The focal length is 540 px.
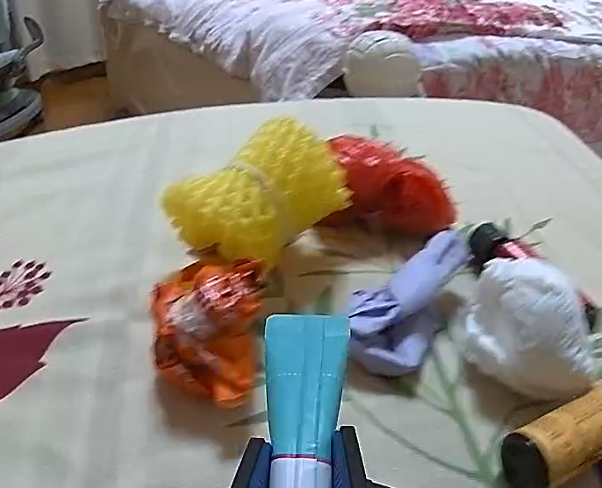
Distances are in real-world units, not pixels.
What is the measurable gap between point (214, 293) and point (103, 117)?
7.558 ft

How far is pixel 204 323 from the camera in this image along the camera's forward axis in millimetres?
174

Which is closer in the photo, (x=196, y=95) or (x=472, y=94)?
(x=472, y=94)

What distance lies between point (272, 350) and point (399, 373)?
0.07m

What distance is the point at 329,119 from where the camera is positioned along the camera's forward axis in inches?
16.07

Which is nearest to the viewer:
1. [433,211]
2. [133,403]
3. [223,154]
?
[133,403]

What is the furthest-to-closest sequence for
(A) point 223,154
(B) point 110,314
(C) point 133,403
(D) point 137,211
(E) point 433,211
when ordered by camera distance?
(A) point 223,154 → (D) point 137,211 → (E) point 433,211 → (B) point 110,314 → (C) point 133,403

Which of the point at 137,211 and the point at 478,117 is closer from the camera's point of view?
the point at 137,211

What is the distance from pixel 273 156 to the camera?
0.732 feet

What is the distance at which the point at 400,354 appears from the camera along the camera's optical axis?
19.7 centimetres

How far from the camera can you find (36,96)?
89.37 inches

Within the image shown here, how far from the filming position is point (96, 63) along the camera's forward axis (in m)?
2.73

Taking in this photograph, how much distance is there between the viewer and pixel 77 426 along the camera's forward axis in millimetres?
179

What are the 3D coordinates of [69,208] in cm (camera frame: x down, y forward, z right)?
(-2.5, 31.1, -14.1)

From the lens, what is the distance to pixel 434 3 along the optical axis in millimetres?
788

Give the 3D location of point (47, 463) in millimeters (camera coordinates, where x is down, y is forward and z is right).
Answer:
(76, 164, -91)

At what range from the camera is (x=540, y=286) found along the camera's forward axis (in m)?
0.18

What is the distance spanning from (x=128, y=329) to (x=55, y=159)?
0.696 feet

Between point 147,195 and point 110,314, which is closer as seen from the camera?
point 110,314

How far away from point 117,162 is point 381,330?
243mm

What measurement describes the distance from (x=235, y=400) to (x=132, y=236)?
0.14 metres

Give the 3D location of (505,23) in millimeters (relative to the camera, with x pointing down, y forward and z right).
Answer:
(-393, 835, 349)

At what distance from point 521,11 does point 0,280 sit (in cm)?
98.2
